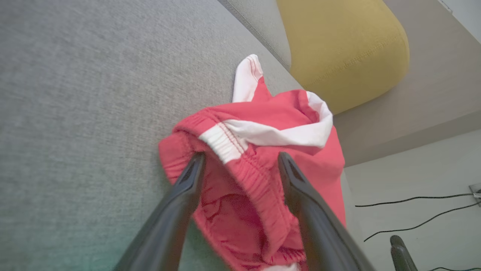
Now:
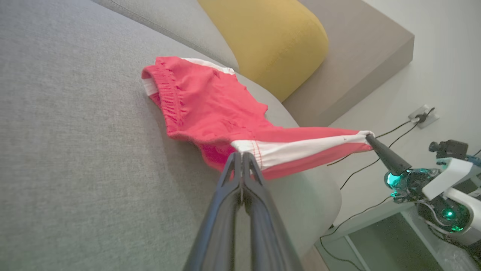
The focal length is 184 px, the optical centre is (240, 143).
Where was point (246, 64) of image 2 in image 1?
[300, 64]
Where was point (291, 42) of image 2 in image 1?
[365, 54]
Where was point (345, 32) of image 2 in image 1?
[432, 61]
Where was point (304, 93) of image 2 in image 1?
[354, 117]
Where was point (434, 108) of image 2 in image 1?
out of view
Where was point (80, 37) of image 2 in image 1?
out of view
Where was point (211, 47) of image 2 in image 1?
[267, 33]
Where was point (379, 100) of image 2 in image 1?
[441, 154]
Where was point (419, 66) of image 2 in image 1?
out of view
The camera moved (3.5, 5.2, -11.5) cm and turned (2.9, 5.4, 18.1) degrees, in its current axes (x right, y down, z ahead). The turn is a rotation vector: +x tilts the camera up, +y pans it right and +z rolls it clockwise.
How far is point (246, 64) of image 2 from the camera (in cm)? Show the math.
In image 1: (300, 64)
Lens distortion: small
With the camera's turn undone = (300, 64) rotated by (-2.9, -5.4, -18.1) degrees = (256, 65)
Shift in x = 256 - 246 = 10 px
Pixels from centre = 256 - 240 = 16 px
Depth = (focal length × move right - pixels from centre × move ahead) / shift = (184 × 3.5 - 16 × (-11.5)) / 10 = (644 - (-184)) / 10 = 828 / 10 = 82.8 cm
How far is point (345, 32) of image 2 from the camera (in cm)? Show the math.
In image 1: (432, 61)
Lens distortion: too large to triangulate
Estimated depth ≈ 85.3 cm
